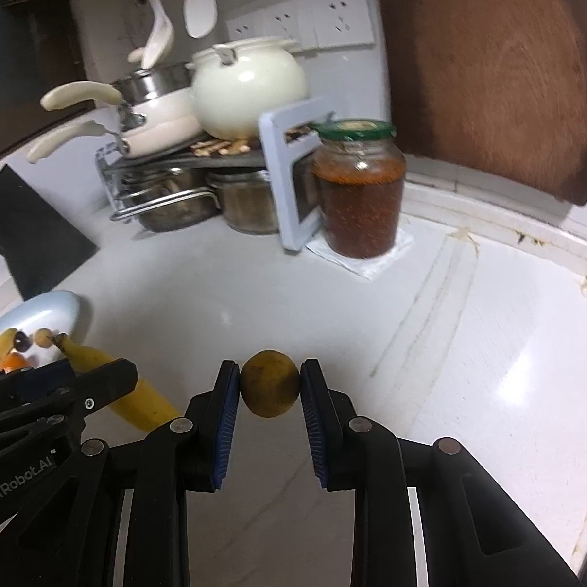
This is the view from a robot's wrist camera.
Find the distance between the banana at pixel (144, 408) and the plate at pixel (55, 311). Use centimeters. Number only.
32.2
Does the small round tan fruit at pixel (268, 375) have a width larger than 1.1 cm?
yes
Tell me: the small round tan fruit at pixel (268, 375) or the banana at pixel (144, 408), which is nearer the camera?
small round tan fruit
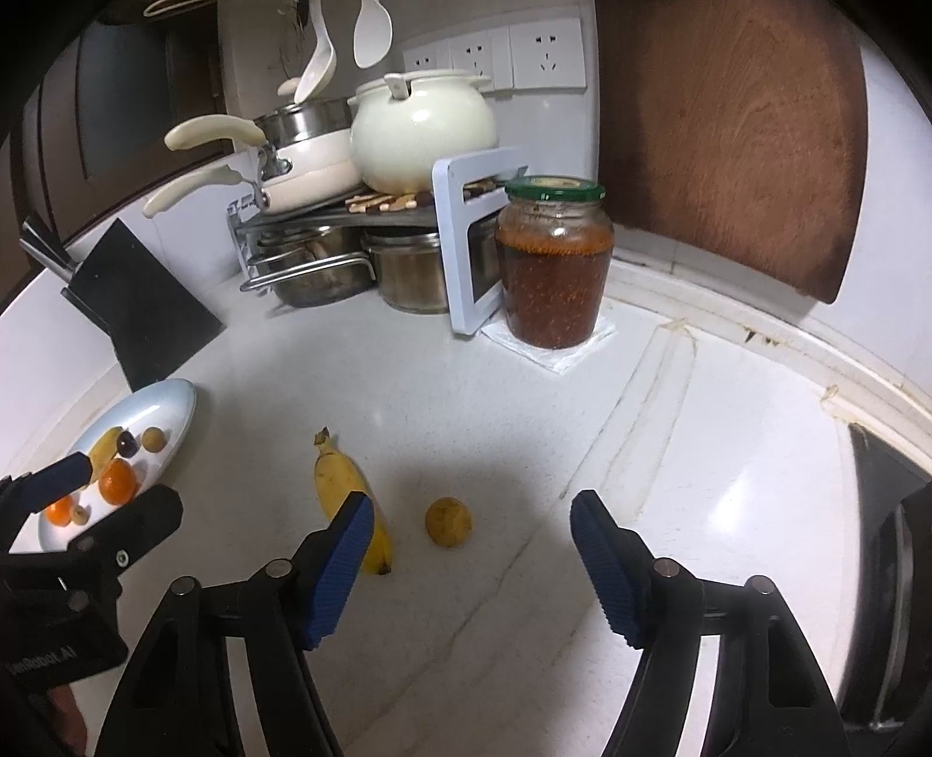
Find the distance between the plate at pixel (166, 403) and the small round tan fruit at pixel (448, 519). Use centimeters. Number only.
36.2
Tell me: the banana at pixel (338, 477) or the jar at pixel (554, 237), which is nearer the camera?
banana
